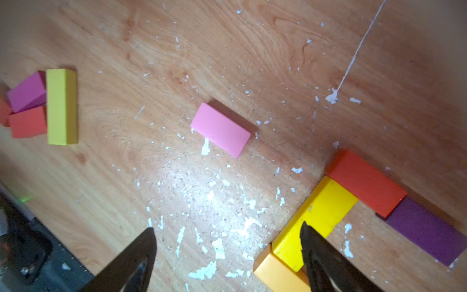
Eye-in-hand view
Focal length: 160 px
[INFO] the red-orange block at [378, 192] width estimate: 2.9 centimetres.
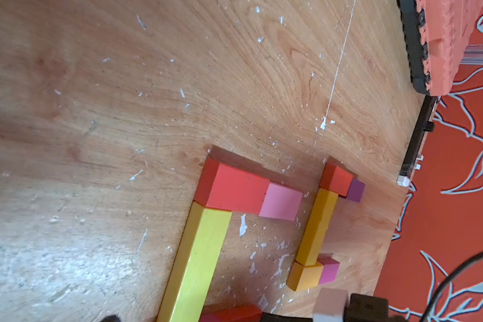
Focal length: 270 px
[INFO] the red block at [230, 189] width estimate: 2.9 centimetres.
